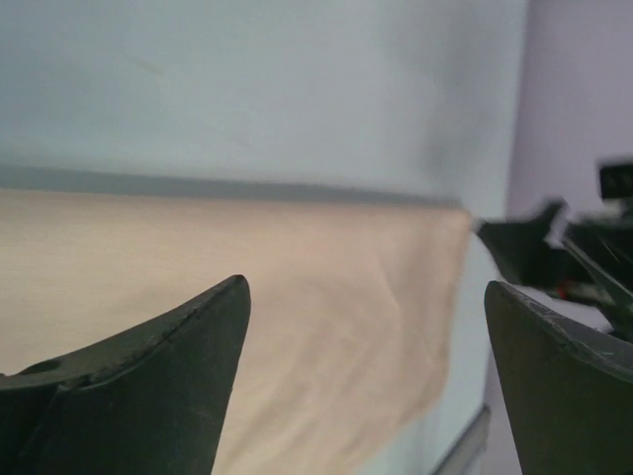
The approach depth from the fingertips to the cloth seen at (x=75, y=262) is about 1.9 cm.
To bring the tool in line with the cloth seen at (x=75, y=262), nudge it left.
